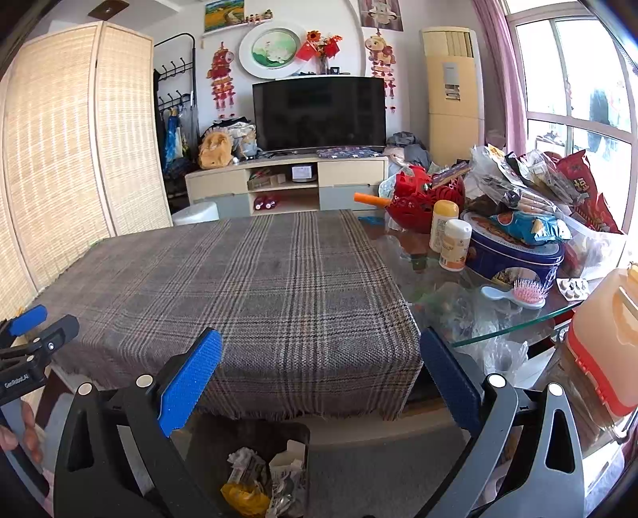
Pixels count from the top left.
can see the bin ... YES.
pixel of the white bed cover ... Not in the image.
